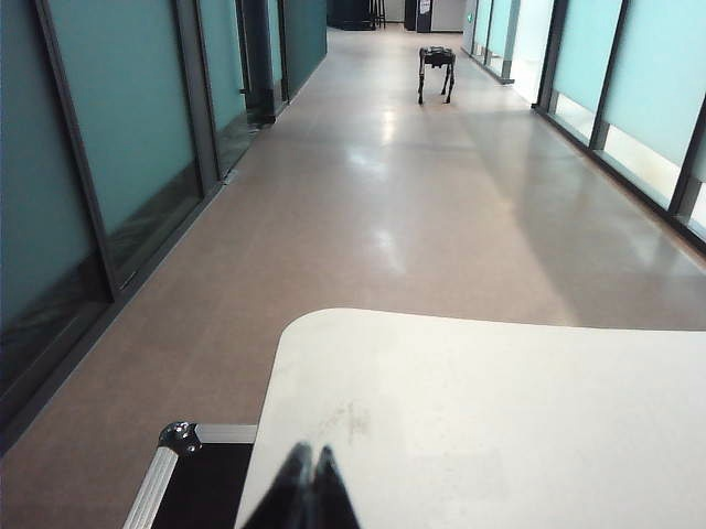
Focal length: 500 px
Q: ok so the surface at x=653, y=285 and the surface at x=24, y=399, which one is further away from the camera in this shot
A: the surface at x=653, y=285
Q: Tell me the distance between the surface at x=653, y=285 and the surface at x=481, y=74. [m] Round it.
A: about 5.1 m
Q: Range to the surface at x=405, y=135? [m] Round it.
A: about 4.0 m
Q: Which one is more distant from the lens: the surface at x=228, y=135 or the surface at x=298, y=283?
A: the surface at x=228, y=135
